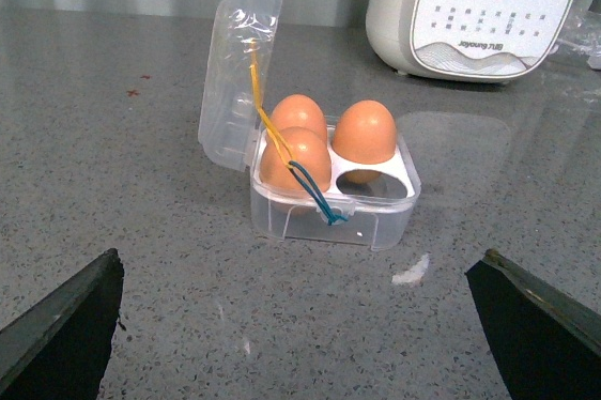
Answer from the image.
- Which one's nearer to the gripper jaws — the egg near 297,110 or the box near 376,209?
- Closest is the box.
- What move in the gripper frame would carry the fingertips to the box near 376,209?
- The fingertips will meet the box near 376,209 after a gripper-frame move of 0.056 m right, 0.062 m down and 0.114 m forward.
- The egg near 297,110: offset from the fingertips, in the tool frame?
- Move the gripper 0.016 m right, 0.030 m down and 0.175 m forward.
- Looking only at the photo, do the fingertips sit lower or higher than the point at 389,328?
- The fingertips are higher in the photo.
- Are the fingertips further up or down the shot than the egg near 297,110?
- The fingertips are further down in the shot.
